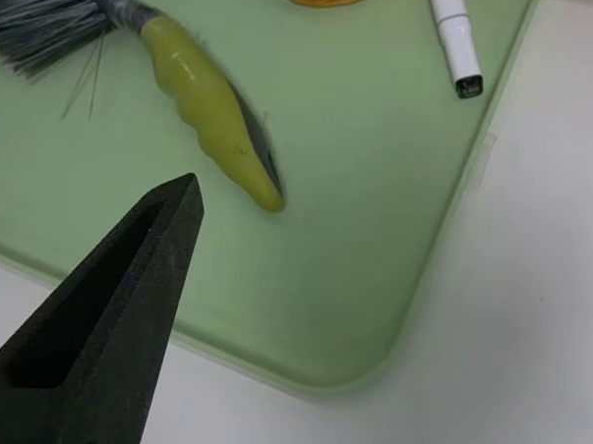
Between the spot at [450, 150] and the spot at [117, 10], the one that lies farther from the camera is the spot at [117, 10].
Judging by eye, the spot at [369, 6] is 33.1 cm from the camera.
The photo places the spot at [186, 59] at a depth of 31.1 cm.
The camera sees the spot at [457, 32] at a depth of 29.1 cm.
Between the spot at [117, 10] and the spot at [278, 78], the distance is 8.7 cm.
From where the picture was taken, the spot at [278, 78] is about 32.9 cm away.
